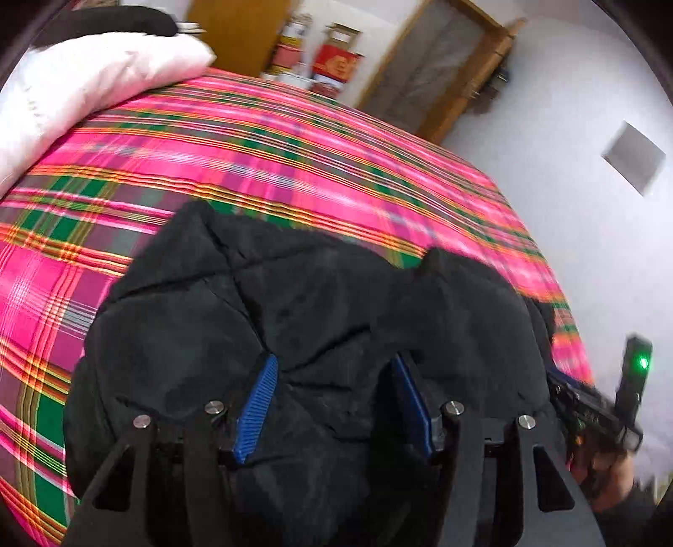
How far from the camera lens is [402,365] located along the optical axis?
0.106m

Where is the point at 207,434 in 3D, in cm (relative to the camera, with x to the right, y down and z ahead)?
(-3.7, 4.3, 6.0)

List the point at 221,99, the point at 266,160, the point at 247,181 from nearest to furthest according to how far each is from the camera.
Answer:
the point at 247,181
the point at 266,160
the point at 221,99

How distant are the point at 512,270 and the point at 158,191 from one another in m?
0.742

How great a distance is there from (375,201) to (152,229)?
35.2 cm

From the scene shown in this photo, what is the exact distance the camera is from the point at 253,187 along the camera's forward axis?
12.69 inches

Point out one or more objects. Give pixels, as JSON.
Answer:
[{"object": "white wall", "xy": [568, 126]}, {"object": "black quilted jacket", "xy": [295, 307]}, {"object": "pale pink padded garment", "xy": [84, 93]}]

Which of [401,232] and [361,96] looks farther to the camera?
[361,96]

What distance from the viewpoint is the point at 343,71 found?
1690 mm

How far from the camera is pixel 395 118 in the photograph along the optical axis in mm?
2426

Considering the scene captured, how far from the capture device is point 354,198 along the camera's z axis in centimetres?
41.0

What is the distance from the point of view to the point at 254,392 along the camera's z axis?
0.084 meters

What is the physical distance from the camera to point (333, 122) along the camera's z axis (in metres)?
0.641

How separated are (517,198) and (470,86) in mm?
980

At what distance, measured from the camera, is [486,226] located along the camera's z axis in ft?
2.089

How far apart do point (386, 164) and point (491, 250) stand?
13.34 inches

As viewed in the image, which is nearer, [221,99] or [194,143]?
[194,143]

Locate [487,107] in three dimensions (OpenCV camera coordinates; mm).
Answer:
(1429, -1662, 1618)
